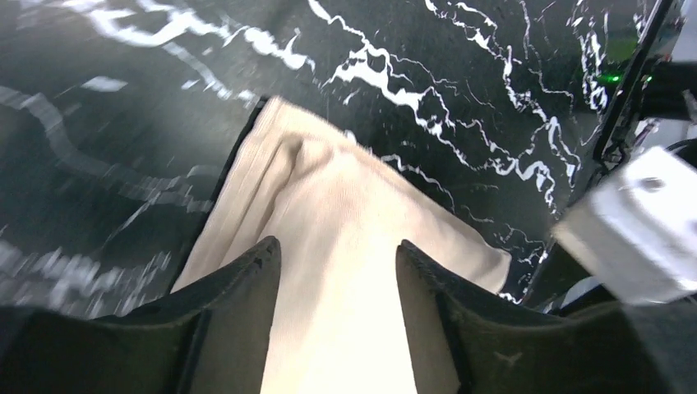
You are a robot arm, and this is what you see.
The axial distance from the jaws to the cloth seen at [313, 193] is 3 cm.
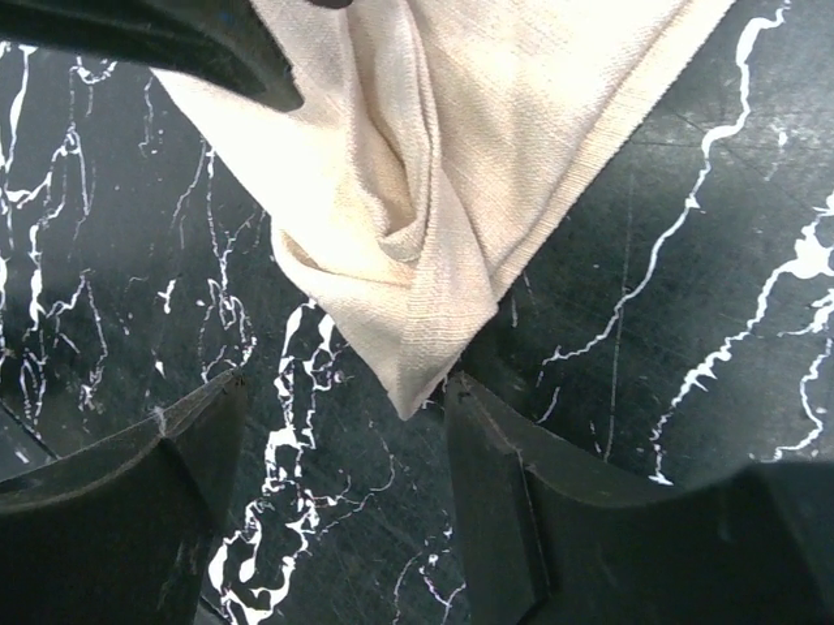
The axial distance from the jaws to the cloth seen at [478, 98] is 6 cm.
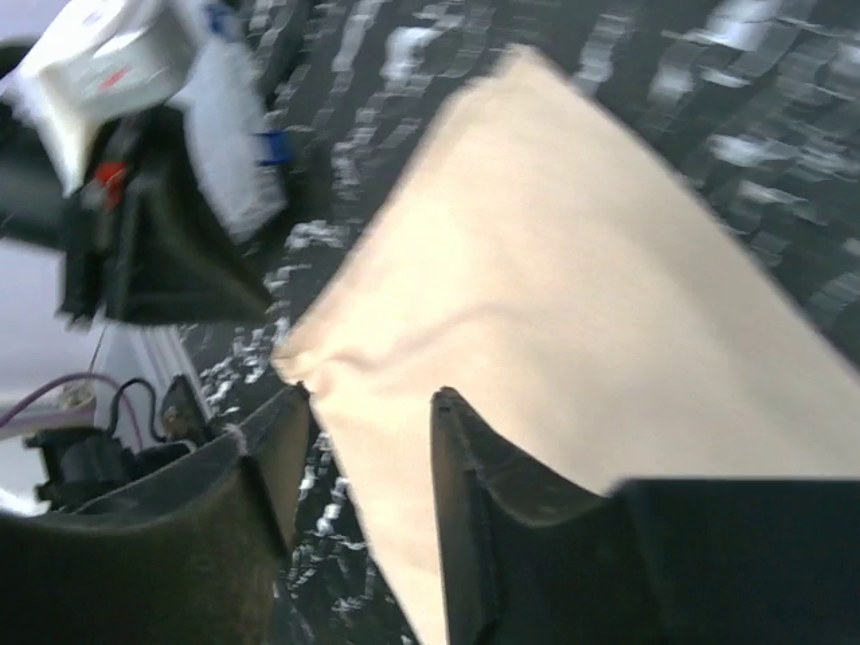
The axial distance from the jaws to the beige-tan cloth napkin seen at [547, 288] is 11 cm.
